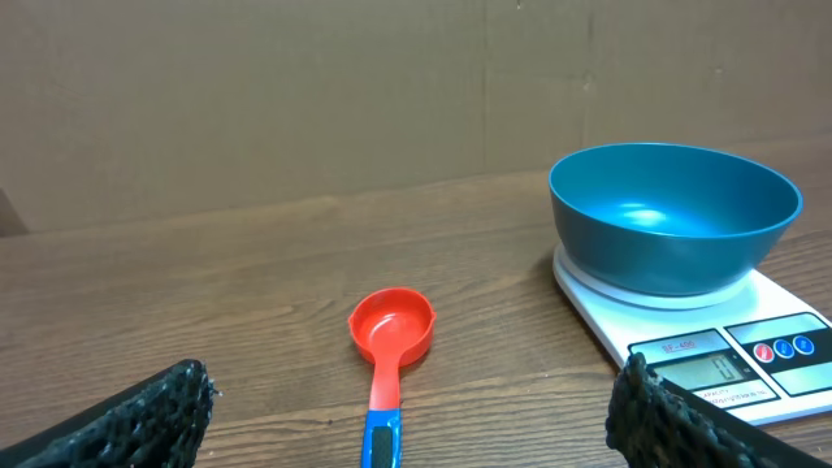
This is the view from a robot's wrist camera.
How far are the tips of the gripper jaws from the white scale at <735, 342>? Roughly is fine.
0.29 m
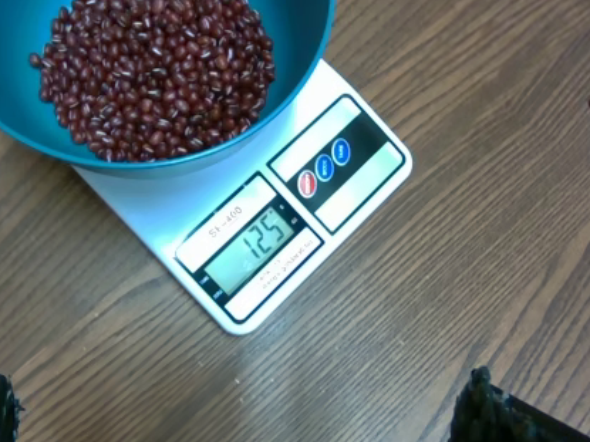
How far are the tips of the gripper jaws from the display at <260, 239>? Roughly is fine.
0.17 m
